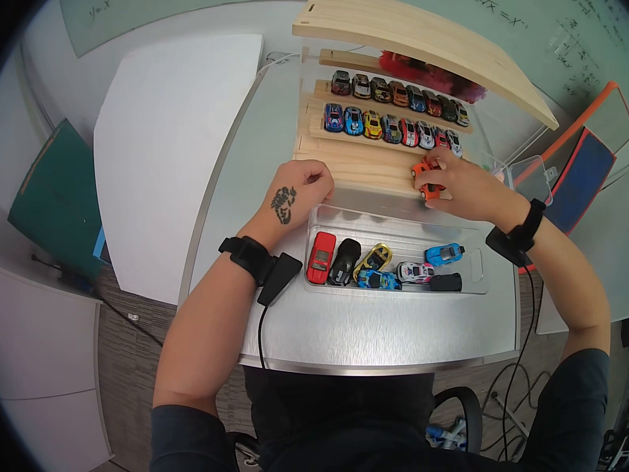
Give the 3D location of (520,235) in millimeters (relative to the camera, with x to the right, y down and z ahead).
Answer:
(258, -1, 222)

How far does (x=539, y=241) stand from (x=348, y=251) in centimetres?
26.1

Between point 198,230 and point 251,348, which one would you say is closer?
point 251,348

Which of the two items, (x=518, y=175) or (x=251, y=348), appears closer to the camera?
(x=251, y=348)

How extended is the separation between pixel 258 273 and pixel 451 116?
396 millimetres

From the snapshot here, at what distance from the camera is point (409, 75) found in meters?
0.304

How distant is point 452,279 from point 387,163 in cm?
22.0

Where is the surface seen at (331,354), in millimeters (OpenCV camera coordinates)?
(20, 157, 294)

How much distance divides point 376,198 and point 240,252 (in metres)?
0.224

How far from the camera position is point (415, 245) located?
14.05 inches

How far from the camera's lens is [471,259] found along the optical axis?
32.2 centimetres

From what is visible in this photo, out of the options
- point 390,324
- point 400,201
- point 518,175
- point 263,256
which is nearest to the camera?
point 263,256

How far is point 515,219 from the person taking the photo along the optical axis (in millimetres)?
221

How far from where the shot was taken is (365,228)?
0.356 metres

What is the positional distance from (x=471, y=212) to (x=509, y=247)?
0.075 metres

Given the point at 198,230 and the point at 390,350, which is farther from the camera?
the point at 198,230

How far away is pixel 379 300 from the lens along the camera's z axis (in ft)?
1.058

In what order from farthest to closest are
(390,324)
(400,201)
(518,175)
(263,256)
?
1. (518,175)
2. (400,201)
3. (390,324)
4. (263,256)

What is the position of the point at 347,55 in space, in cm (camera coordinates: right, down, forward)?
(4.8, -30.0, 31.7)

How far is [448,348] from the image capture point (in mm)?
305

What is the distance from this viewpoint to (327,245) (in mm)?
321

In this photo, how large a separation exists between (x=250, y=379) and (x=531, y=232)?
50.9 centimetres

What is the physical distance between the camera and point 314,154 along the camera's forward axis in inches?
15.19
